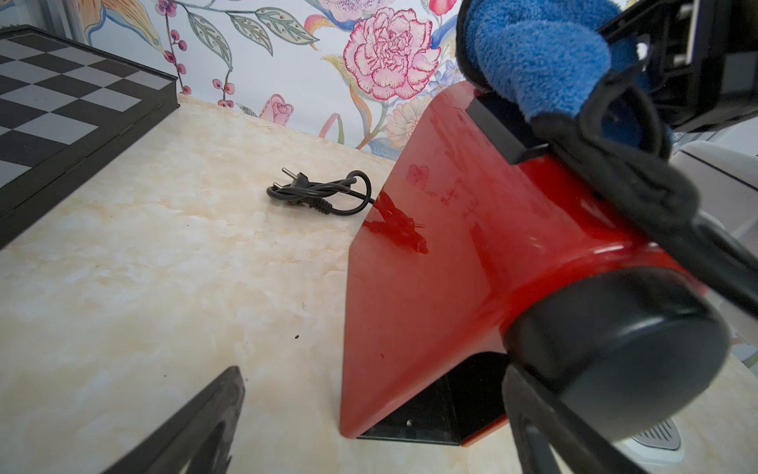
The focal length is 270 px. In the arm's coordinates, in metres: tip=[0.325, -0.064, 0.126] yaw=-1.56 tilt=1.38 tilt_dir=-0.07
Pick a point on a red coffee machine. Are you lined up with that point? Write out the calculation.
Red coffee machine: pixel (431, 267)
Spot straight below the gripper: (306, 466)
Error right in the picture ≈ 0.029 m
Error up in the picture ≈ 0.057 m
Picture right, in the arm's axes = (cos(yaw), sin(yaw)) = (cos(-1.56), sin(-1.56)) = (0.011, -1.000)
Picture up, in the arm's axes = (-sin(yaw), cos(yaw)) = (1.000, 0.011)
Move = error right * picture right + error up * picture up = 0.029 * (0.011, -1.000) + 0.057 * (1.000, 0.011) = (0.057, -0.028) m
New position = tip + move = (0.325, -0.064) + (0.057, -0.028) = (0.382, -0.092) m
Distance to move = sqrt(0.057^2 + (-0.028)^2) = 0.064 m
Lined up (within 0.02 m)? 0.064 >= 0.02, so no
